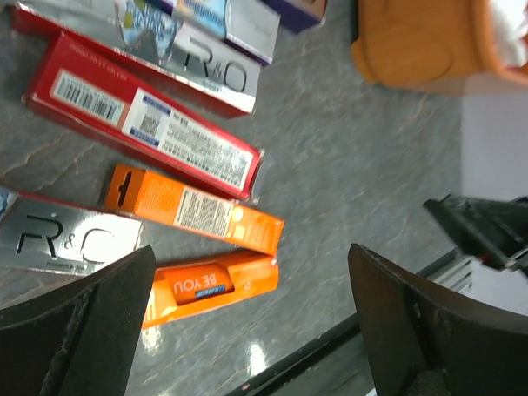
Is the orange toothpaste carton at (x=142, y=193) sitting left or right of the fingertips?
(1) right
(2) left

2

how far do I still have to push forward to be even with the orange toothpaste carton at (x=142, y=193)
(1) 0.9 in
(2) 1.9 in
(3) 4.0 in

3

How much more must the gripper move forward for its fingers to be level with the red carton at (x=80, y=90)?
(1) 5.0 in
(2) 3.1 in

1

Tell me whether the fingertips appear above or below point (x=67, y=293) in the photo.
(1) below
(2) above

2

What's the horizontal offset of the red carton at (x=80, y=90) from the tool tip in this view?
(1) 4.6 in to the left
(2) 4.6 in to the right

1

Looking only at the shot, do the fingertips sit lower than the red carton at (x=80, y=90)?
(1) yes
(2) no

1

